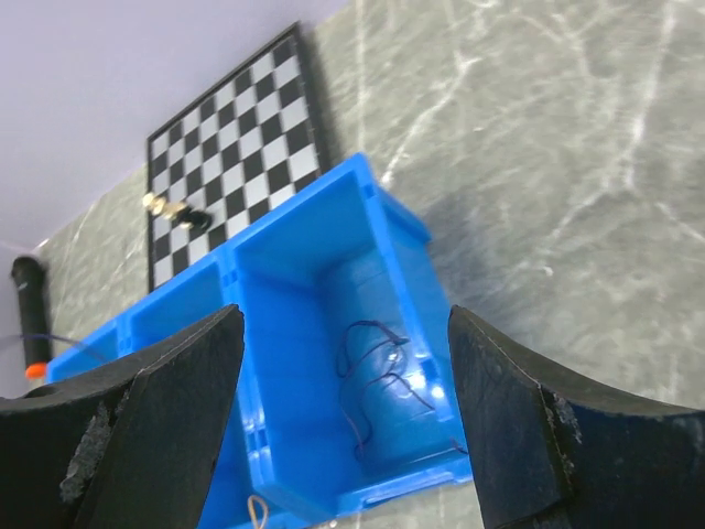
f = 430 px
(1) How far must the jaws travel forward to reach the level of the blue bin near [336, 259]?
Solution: Around 20.3 cm forward.
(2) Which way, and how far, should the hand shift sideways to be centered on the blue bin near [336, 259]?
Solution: 2.1 cm to the left or so.
